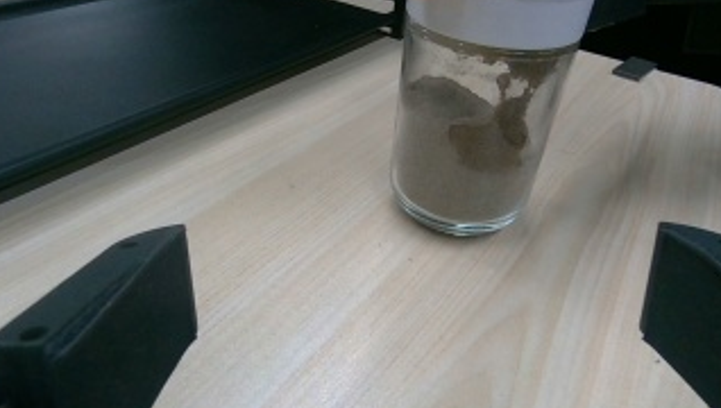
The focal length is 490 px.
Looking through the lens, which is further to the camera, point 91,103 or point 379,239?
point 91,103

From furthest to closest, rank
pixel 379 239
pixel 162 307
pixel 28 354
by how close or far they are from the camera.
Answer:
pixel 379 239, pixel 162 307, pixel 28 354

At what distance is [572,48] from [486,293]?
0.295 feet

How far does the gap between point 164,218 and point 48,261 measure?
0.136ft

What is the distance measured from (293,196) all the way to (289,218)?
16mm

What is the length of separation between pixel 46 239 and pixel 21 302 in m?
0.031

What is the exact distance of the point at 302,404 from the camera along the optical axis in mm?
137

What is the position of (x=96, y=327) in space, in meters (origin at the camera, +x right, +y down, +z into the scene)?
(-0.034, 0.016, 0.065)

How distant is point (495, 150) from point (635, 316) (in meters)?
0.079

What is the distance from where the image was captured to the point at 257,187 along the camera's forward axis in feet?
0.725

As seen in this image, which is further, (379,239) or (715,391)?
(379,239)

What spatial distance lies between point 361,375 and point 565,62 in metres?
0.123

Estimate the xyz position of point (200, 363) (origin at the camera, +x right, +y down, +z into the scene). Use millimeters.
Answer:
(-46, 47, 145)

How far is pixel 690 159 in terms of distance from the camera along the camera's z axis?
0.273m

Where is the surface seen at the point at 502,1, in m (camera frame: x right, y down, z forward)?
(0.043, -0.061, 0.147)

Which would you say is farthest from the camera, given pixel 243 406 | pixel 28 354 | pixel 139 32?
pixel 139 32

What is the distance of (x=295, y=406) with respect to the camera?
0.446ft

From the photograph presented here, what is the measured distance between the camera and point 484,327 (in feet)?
0.541

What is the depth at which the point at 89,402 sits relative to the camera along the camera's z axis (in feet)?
0.208

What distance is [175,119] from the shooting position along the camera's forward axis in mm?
265

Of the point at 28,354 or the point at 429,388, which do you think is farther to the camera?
the point at 429,388

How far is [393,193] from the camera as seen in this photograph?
0.738 ft

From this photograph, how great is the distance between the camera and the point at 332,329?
159 millimetres
